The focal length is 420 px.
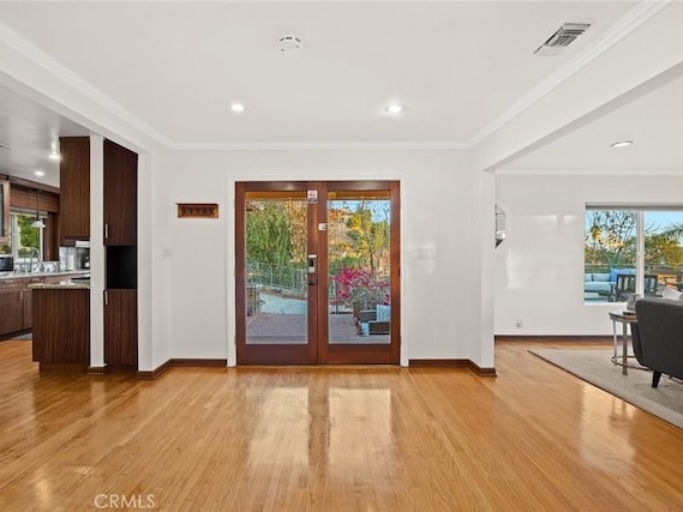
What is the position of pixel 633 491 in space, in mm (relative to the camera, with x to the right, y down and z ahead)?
(1613, 1303, 2387)

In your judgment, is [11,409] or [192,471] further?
[11,409]

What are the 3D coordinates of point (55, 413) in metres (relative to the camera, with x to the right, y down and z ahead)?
(-2.34, 1.29, 3.38)

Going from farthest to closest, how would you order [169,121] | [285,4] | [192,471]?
[169,121] → [192,471] → [285,4]

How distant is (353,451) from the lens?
2.78 meters

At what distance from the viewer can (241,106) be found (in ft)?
11.6

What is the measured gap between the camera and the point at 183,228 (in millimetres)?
4790

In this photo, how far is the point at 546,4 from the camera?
214 cm

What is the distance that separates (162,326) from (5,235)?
169 inches

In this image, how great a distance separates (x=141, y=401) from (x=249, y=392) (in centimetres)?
94

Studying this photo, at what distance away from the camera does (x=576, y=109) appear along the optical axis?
2.78 meters

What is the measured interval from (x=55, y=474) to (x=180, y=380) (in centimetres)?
181

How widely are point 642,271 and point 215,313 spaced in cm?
639

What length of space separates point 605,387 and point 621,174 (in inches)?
149

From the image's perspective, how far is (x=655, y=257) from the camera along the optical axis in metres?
6.70

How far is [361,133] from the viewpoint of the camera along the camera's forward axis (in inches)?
172

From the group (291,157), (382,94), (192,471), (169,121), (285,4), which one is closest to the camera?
(285,4)

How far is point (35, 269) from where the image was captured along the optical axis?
23.7 feet

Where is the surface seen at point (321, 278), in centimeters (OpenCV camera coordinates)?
(-24, 26, 486)

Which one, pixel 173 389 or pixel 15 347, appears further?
pixel 15 347

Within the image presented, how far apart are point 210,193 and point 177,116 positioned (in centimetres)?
113

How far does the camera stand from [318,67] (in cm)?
281
